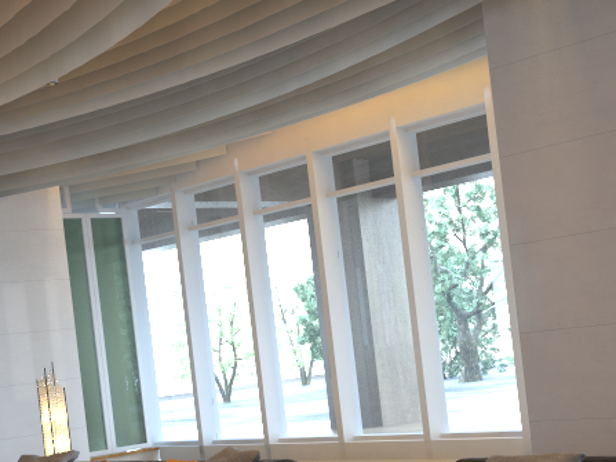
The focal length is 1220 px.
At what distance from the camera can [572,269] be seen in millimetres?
8147

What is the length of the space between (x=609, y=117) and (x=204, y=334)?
902 centimetres

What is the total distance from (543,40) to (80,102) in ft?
14.1

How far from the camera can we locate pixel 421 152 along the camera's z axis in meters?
13.0

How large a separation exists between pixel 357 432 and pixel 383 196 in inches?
107

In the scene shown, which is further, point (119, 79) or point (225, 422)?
point (225, 422)

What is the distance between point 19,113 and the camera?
438 inches

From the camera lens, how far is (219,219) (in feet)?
51.1

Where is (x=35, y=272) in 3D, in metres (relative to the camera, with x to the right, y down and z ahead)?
(-3.34, 0.53, 15.50)

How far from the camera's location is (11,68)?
31.5 ft

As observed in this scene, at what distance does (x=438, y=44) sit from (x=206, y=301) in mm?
6874

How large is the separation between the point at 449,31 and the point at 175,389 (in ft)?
27.2

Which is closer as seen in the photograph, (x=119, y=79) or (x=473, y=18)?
(x=473, y=18)

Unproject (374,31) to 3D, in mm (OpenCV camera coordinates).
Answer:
(511, -1509, 9428)

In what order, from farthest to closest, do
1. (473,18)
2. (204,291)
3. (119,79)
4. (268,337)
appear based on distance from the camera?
(204,291), (268,337), (119,79), (473,18)

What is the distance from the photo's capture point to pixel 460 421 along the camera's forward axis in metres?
12.6

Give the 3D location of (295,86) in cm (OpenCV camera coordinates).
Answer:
(-9, -121, 1054)

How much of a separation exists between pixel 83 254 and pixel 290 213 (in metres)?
3.35

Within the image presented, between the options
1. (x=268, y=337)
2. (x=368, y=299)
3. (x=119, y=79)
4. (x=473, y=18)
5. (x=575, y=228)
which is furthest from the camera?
(x=268, y=337)

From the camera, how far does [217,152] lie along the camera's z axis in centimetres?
1524

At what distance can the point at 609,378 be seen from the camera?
7921mm

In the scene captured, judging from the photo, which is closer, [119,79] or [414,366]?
[119,79]

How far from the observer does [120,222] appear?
667 inches
